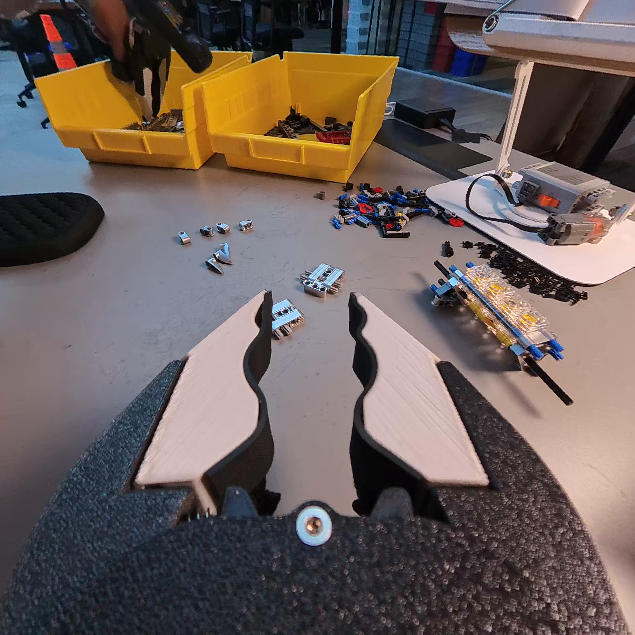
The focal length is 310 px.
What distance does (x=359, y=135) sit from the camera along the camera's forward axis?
1.368ft

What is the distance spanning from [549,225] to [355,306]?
1.035 ft

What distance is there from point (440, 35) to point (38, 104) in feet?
16.14

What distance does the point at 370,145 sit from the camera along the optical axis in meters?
0.54

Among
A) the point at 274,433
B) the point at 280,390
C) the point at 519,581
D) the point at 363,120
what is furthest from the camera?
the point at 363,120

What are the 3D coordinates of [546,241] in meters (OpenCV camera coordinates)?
(0.239, -0.077, 0.328)

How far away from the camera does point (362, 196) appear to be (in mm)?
402

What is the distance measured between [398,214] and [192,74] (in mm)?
541

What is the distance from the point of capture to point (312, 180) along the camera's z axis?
44.9 centimetres

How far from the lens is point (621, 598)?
0.449ft

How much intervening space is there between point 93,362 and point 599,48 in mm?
451

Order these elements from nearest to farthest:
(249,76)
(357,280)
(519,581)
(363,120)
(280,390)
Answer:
(519,581), (280,390), (357,280), (363,120), (249,76)

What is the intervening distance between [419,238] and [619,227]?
0.23 meters

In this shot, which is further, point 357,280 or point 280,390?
point 357,280

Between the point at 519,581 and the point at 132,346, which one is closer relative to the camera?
the point at 519,581

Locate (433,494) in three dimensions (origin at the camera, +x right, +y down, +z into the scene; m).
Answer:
(0.023, 0.036, 0.060)

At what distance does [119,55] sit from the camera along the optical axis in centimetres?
48.2

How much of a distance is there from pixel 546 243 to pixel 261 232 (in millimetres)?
305

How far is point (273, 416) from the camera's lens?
0.651 ft

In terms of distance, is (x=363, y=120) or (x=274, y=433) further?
(x=363, y=120)

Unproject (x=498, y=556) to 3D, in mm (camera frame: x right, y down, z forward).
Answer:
(28, 38, 47)

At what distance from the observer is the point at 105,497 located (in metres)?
0.06

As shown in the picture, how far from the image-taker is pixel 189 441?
0.07 metres
